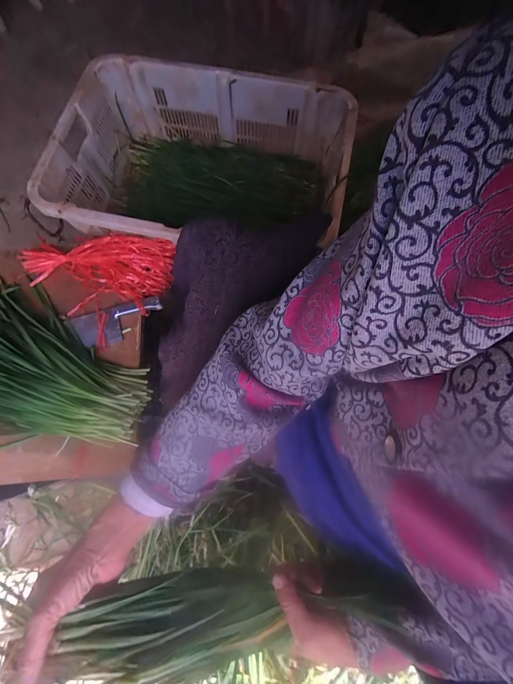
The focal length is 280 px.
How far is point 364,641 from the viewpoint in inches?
12.14

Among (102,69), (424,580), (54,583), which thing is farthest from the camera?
(102,69)

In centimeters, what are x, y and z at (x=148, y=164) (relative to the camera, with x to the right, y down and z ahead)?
(-34.3, -56.3, 89.1)

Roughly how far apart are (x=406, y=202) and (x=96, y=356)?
0.633m

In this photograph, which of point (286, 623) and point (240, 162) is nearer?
point (286, 623)

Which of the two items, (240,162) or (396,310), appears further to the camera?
(240,162)

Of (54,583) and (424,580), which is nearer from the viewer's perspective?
(424,580)

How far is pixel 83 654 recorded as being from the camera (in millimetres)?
270

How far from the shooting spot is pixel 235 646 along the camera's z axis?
0.291 m

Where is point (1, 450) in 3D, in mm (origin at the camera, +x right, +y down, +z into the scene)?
(-513, 219, 565)

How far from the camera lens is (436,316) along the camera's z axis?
0.142 metres

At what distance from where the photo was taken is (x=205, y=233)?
0.424 m

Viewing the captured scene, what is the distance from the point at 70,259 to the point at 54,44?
46.89 inches

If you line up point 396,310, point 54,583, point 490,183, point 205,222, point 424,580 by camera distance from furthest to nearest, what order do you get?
point 205,222
point 54,583
point 424,580
point 396,310
point 490,183

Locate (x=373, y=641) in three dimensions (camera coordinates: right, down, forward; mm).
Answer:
(128, 326, 306)

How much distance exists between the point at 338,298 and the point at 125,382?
0.502 meters

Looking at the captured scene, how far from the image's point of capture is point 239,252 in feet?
1.341

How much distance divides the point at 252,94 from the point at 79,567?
1.010m

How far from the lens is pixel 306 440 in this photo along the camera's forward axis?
1.183 feet

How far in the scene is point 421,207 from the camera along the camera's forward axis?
0.132 metres

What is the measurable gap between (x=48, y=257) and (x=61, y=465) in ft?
1.467

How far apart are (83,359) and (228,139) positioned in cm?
78.4

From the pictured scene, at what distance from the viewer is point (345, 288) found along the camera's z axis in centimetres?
18.4
